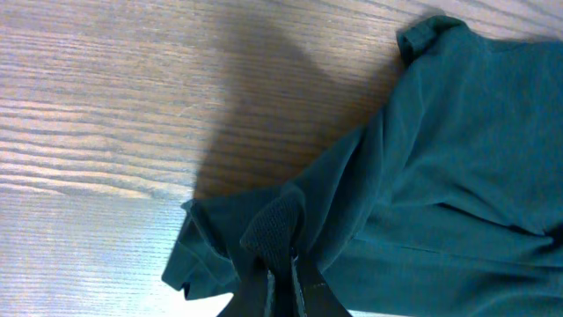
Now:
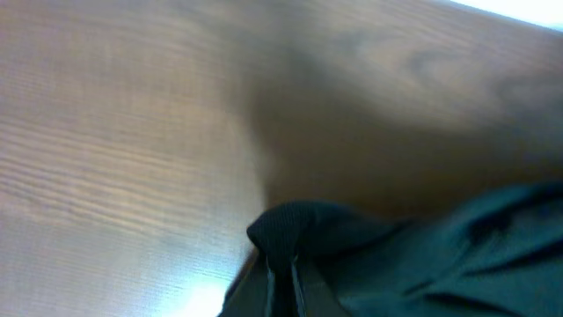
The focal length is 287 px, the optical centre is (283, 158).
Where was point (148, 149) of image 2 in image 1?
[20, 91]
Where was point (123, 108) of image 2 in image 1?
out of view
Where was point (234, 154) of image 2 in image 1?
[125, 84]
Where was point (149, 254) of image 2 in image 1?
[51, 207]
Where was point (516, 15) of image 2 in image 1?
out of view
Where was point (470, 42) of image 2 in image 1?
out of view
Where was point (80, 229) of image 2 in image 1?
out of view
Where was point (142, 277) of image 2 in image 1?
[49, 231]
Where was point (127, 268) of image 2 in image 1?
[28, 224]
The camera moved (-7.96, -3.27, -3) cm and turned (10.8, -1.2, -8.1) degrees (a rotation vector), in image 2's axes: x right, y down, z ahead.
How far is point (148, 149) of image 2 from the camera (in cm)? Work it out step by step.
Same point in image 1: (20, 91)
Lens distortion: small
Corrected for the turn = (20, 91) rotated by (-10.8, 1.2, 8.1) degrees = (48, 113)
Parallax in x = 48 − 148 = -100 px
Pixels from centre = 48 − 283 = -235 px
Depth = (focal length × move right − pixels from centre × move ahead) ÷ parallax = (287 × (-7.96) − (-235) × (-3)) ÷ (-100) = (-2284.52 − 705) ÷ (-100) = -2989.52 ÷ (-100) = 29.9 cm
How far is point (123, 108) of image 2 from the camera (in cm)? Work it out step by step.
Same point in image 1: out of view, so can't triangulate
Estimated depth ≈ 29.6 cm
